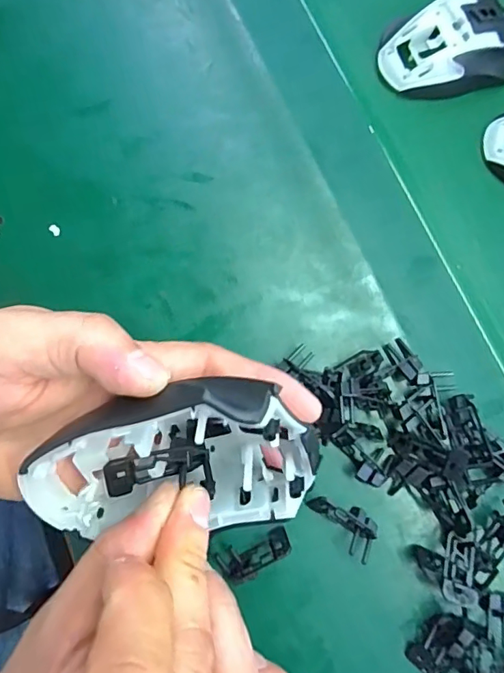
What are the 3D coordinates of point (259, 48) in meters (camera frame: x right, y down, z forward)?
(0.005, -0.220, 0.359)

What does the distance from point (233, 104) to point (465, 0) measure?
0.182m

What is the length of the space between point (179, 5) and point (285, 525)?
0.385 meters

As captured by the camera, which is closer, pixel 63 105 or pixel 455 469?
pixel 455 469

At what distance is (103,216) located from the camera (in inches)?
13.40

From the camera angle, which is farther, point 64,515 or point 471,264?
point 471,264

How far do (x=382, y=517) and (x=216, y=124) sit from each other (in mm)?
291

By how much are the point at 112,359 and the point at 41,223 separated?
21.3 cm

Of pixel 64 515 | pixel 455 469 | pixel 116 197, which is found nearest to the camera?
pixel 64 515

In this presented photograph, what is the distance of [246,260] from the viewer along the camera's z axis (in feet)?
1.118

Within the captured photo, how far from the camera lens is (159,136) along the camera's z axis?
0.351 meters

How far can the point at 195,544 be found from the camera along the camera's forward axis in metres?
0.186

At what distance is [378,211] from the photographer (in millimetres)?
354

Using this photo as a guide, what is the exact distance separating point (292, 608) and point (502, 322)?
9.16 inches

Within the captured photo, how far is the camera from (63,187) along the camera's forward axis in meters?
0.342

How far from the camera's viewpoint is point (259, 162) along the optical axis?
35.2 cm

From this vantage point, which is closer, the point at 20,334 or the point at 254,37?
the point at 20,334

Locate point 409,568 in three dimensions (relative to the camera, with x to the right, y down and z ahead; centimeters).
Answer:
(9.6, 14.2, 32.7)

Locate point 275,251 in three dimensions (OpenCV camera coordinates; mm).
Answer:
(16, -60, 343)

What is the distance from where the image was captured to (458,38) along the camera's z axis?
345 millimetres

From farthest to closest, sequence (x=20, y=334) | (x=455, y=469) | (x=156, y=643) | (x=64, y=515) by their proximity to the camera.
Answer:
(x=455, y=469) > (x=64, y=515) > (x=20, y=334) > (x=156, y=643)

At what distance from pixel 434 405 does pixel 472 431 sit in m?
0.029

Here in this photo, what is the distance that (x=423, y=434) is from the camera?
0.317 meters
